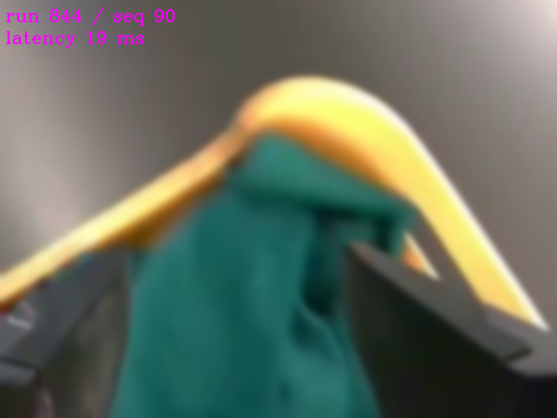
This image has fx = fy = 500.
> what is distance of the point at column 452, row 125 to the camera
13.8 in
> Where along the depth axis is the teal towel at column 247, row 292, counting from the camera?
8.7 in
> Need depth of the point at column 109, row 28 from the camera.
11.9 in
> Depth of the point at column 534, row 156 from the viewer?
14.3 in
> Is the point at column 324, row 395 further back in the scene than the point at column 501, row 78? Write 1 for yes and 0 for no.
0
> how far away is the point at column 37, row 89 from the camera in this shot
11.5 in
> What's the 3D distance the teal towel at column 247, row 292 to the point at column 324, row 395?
2.2 in
